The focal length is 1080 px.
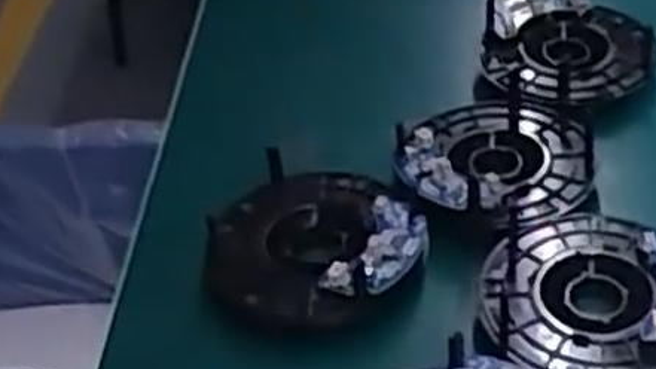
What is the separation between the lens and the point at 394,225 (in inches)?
20.04

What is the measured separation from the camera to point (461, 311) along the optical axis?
0.49 meters

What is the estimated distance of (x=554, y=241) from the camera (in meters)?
0.50

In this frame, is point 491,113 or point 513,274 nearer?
point 513,274

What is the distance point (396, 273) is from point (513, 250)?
0.06 meters

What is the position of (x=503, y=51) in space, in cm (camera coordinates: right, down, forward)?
(10.2, -7.7, 62.4)

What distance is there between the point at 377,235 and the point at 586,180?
11.4cm

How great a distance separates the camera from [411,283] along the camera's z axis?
49.5cm

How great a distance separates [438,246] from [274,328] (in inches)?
3.44

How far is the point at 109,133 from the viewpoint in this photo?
0.87m

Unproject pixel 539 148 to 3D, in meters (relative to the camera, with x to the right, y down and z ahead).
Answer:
(0.108, -0.019, 0.550)

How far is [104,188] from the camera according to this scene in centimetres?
88.9

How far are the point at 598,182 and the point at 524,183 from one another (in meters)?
0.04

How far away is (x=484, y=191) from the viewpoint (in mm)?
516

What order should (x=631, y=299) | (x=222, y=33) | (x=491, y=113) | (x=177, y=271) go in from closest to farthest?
(x=631, y=299)
(x=177, y=271)
(x=491, y=113)
(x=222, y=33)

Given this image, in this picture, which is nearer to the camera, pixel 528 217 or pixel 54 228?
pixel 528 217

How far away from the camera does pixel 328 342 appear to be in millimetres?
477

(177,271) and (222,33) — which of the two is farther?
(222,33)

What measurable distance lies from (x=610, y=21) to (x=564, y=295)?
0.21 meters

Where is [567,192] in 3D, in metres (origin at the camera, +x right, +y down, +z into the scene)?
(0.117, 0.004, 0.525)

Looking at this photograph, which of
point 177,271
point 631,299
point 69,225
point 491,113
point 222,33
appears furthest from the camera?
point 222,33

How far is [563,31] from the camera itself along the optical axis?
62.8 cm

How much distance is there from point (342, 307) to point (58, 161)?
18.20 inches
